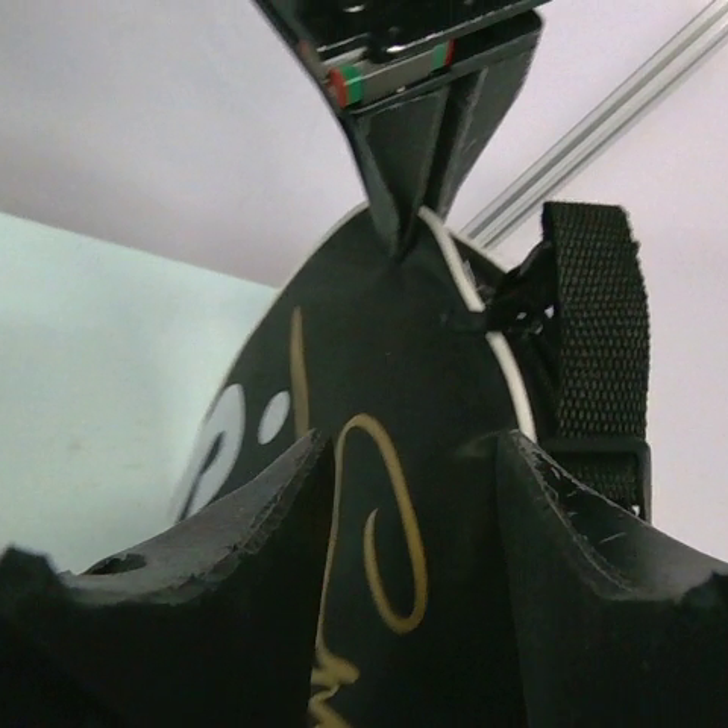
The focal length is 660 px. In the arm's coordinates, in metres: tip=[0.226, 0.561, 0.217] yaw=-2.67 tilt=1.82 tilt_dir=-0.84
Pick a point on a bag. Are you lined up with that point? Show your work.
Bag: at (425, 352)
Going straight down, the gripper lands: below the image
Gap right in the image: about 0.002 m
Gap up in the image: about 0.041 m
Image right, in the arm's axes = (cos(yaw), sin(yaw)) = (cos(-2.67), sin(-2.67)) = (-0.891, -0.454)
Image up, in the arm's axes = (-sin(yaw), cos(yaw)) = (0.454, -0.891)
Move = gap right * image right + gap up * image up = 0.002 * (-0.891, -0.454) + 0.041 * (0.454, -0.891) = (0.017, -0.037) m
Goal = tip + move = (0.226, 0.561) + (0.017, -0.037) = (0.243, 0.524) m
Distance to move = sqrt(0.017^2 + (-0.037)^2) = 0.041 m
Lined up (within 0.02 m)? 0.041 >= 0.02, so no
